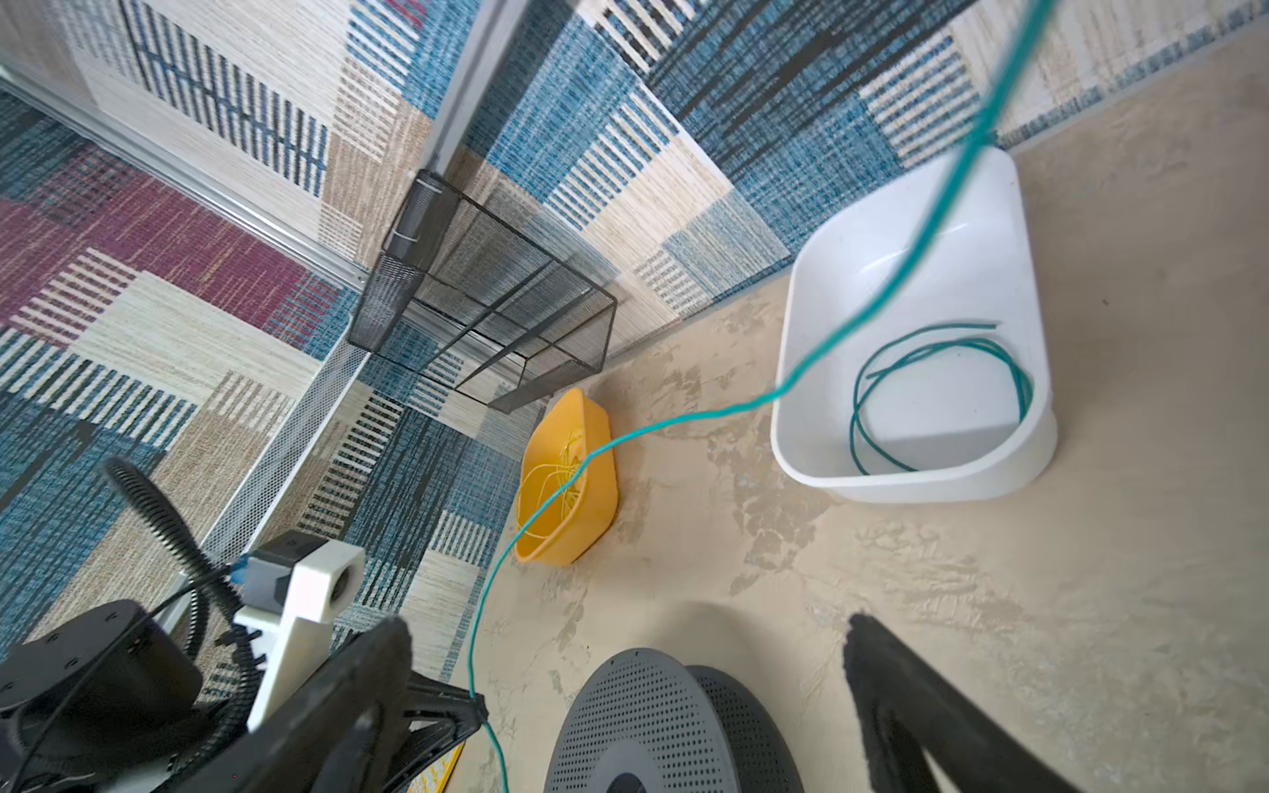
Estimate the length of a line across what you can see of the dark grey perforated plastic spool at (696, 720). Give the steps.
True size ≈ 16.5 cm
Edge pixels: (565, 720), (769, 720)
Size in pixels = 769 − 565 = 204 px
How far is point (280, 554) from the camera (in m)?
0.237
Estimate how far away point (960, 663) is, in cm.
25.1
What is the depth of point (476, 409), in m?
0.948
